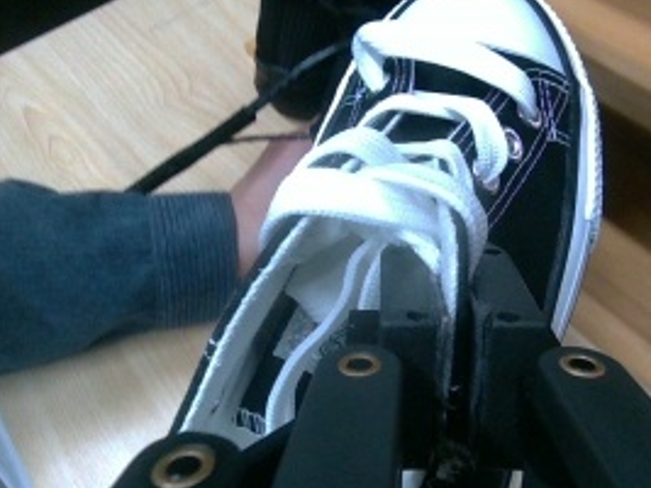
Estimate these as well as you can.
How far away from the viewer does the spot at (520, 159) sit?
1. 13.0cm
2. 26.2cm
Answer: 1
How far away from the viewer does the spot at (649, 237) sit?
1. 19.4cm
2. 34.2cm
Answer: 2
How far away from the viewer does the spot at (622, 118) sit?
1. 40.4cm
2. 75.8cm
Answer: 1
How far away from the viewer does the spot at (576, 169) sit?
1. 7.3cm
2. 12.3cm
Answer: 2
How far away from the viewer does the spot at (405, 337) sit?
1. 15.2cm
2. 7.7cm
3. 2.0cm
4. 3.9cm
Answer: 2
